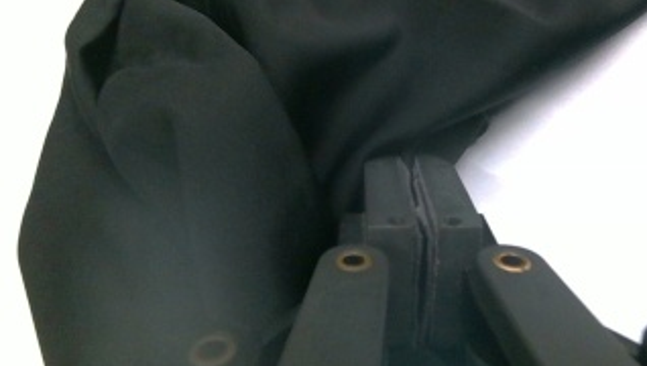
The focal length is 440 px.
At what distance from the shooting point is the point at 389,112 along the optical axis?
0.329 feet

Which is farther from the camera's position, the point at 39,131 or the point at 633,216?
the point at 39,131

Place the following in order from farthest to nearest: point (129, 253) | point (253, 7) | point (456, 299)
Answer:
point (253, 7), point (129, 253), point (456, 299)

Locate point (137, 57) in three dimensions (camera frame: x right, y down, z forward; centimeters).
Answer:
(-5.1, -3.5, 12.6)

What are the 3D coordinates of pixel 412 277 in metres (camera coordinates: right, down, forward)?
(0.016, 0.017, 0.077)

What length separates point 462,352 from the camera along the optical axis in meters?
0.075

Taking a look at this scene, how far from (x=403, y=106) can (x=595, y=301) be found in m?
0.064

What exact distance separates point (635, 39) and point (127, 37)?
139 millimetres

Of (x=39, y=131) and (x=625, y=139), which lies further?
(x=39, y=131)

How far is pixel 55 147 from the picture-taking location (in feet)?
0.381

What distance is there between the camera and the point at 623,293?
9.8cm

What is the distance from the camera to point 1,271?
4.81 inches

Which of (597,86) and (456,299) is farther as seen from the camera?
(597,86)

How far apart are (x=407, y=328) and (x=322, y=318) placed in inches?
1.00

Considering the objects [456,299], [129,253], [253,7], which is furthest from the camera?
[253,7]

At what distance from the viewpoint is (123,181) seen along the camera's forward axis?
0.102 m

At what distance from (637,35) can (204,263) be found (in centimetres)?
12.1

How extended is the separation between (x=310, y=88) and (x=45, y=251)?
0.067m

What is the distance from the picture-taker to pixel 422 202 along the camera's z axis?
0.275 feet

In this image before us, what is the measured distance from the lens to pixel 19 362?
0.351 ft

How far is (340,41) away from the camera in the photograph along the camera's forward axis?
10.3 cm

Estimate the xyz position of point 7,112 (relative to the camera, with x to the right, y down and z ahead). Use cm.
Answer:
(-10.0, -2.3, 14.9)

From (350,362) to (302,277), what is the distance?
3.9 cm
